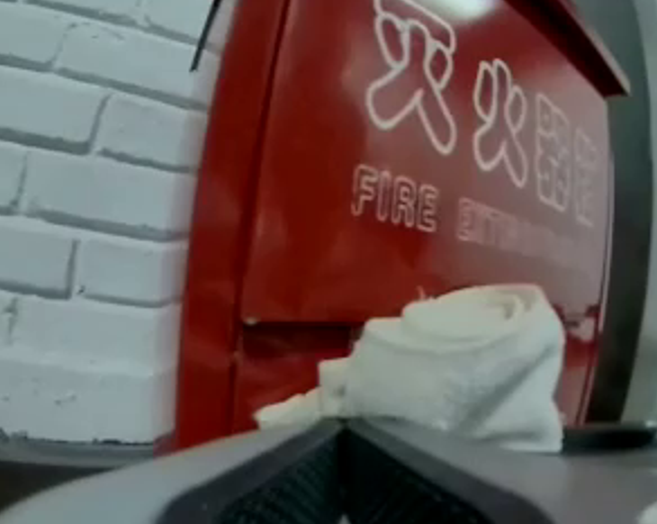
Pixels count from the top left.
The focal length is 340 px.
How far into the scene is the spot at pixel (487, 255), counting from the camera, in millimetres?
150 millimetres

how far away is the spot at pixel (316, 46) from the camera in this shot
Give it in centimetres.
10.2 centimetres

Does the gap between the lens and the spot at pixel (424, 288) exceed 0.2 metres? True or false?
False

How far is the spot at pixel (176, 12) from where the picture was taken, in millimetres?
272 millimetres

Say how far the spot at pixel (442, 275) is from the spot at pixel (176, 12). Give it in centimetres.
34.9 centimetres

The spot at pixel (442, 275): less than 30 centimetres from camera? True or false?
True

